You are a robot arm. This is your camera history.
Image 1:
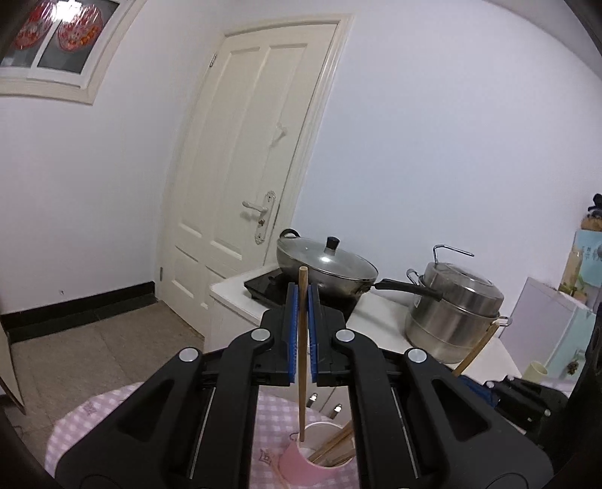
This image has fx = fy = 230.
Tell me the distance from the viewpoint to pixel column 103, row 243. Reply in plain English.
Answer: It's about 105 cm away.
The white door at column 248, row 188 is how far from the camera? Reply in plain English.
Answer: About 109 cm.
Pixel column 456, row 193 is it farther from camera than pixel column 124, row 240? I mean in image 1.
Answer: Nope
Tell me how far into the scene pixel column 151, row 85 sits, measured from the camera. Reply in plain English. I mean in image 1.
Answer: About 97 cm from the camera.
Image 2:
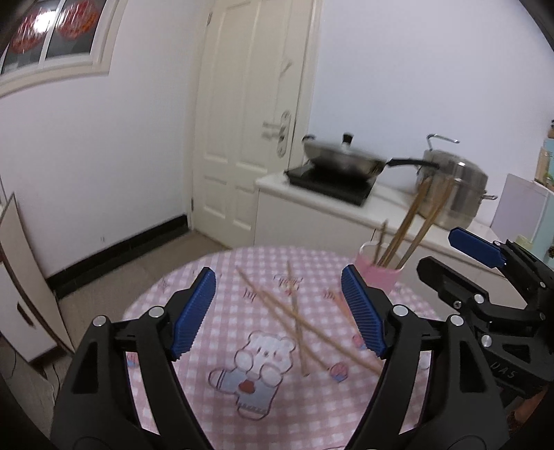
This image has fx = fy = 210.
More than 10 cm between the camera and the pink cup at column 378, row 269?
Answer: Yep
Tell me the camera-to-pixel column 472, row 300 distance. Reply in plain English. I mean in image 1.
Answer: Around 44 cm.
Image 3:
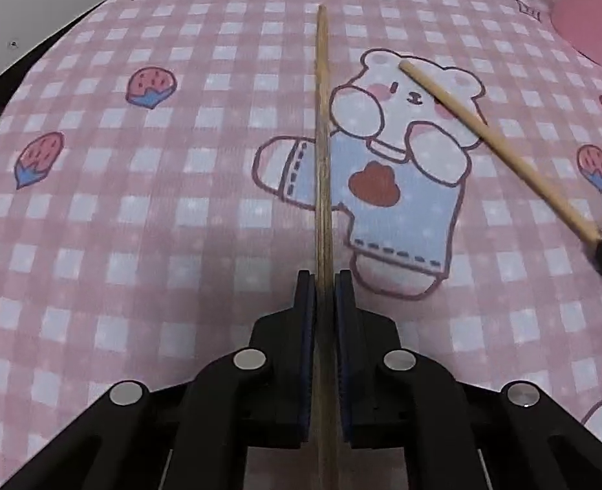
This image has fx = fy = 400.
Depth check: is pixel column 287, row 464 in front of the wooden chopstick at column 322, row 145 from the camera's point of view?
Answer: Yep
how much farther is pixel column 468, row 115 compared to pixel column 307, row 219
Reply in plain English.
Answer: It's 2 cm deeper.
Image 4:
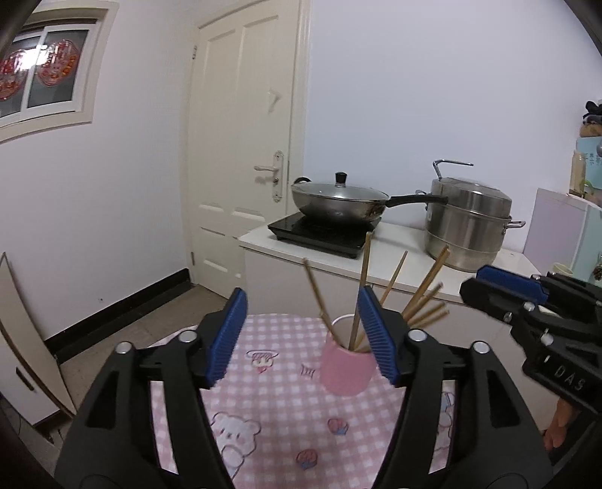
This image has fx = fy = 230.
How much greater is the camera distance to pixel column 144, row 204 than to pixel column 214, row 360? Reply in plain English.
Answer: Around 121 cm, I think.
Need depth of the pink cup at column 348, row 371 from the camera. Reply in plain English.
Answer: Close to 26 cm.
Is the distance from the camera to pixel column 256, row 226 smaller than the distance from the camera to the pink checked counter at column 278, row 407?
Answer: Nope
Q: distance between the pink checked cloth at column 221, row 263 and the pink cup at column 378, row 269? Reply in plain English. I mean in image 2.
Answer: About 29 cm, straight-line.
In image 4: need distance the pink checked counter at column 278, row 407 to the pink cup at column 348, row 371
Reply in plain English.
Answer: roughly 11 cm
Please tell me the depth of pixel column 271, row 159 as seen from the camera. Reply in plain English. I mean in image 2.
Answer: Close to 119 cm.
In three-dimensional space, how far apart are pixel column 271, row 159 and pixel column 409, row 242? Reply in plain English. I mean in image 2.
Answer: Estimated: 88 cm.
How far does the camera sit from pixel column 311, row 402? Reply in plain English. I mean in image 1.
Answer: I'd say 46 cm.
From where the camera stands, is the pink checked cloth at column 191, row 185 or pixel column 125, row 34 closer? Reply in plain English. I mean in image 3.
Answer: Should be the pink checked cloth at column 191, row 185.
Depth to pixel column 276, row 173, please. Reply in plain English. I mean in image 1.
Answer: Depth: 102 cm.
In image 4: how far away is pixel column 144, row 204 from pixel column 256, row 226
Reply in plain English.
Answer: Somewhere around 81 cm.
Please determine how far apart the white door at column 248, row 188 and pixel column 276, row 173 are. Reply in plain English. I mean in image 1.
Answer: approx 17 cm
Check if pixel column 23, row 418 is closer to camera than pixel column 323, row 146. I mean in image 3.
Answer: Yep
